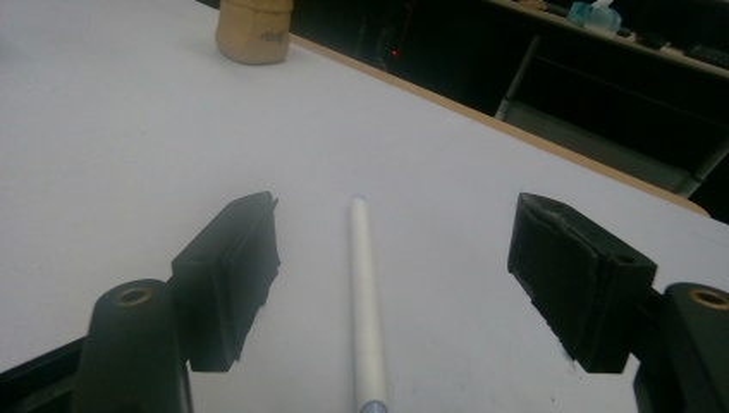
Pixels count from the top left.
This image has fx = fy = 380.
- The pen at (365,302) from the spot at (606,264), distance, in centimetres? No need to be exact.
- 13 centimetres
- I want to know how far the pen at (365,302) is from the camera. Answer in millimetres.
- 183 millimetres
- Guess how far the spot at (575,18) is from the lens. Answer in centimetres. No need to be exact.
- 110 centimetres
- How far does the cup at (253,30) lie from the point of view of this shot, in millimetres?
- 412 millimetres
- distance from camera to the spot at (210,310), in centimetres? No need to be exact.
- 7 centimetres
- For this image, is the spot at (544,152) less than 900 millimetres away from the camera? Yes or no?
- yes
